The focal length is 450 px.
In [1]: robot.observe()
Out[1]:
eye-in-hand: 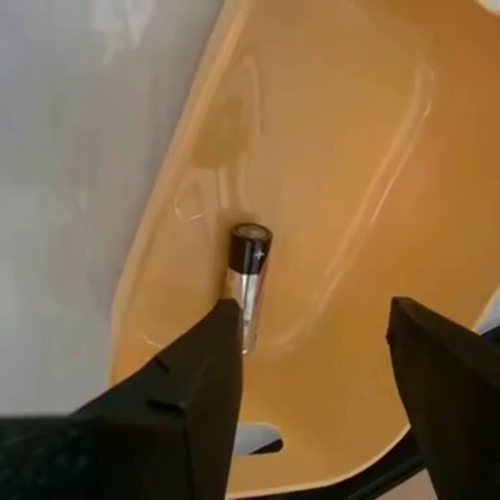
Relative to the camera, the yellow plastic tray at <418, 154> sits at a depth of 173mm.
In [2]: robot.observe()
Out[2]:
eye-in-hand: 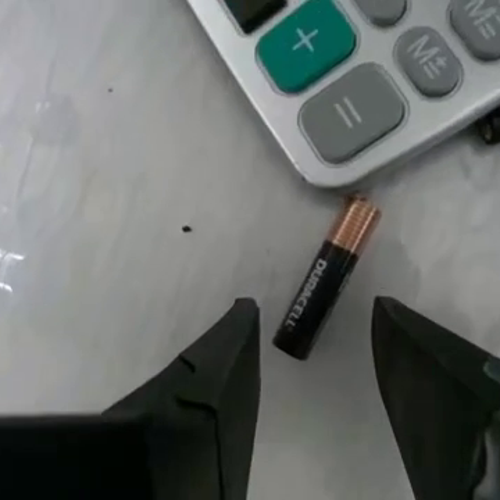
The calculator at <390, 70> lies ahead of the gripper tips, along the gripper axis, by 21mm.
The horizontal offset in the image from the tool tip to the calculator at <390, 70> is 16mm right.
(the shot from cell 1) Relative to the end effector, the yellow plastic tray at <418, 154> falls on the right.
